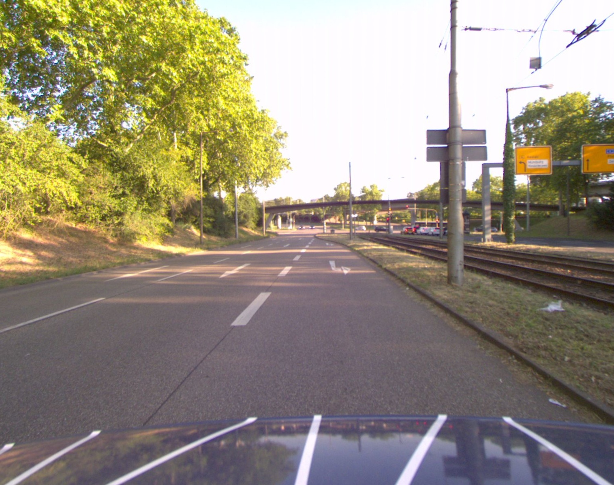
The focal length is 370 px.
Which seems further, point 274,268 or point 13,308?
point 274,268

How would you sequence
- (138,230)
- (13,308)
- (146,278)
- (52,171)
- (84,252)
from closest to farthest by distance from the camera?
(13,308)
(146,278)
(52,171)
(84,252)
(138,230)

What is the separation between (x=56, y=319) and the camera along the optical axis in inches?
298

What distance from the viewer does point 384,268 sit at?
500 inches

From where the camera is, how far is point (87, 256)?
18.8m

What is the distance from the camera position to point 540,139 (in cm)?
5364

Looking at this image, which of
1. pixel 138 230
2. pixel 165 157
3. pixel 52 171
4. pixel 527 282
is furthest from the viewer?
pixel 165 157

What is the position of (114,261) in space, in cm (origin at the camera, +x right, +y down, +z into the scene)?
(-960, 93, 1881)

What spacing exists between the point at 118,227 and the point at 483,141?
2266 cm

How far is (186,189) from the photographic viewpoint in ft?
87.6

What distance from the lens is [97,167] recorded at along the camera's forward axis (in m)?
28.2

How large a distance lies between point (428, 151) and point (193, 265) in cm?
1305

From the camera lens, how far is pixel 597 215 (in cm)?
4117

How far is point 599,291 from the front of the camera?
334 inches

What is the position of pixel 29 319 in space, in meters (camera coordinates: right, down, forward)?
(-5.57, 1.55, 7.65)

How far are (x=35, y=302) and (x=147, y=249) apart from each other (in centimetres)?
1559

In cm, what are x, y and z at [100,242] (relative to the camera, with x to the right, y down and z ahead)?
(-1223, 0, 2232)

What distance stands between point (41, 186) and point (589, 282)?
20.1 metres

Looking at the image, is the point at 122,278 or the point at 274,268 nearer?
the point at 122,278

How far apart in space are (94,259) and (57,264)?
2266 millimetres

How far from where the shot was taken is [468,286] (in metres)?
8.70

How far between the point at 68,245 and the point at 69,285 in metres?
8.04

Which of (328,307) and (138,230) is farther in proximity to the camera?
(138,230)
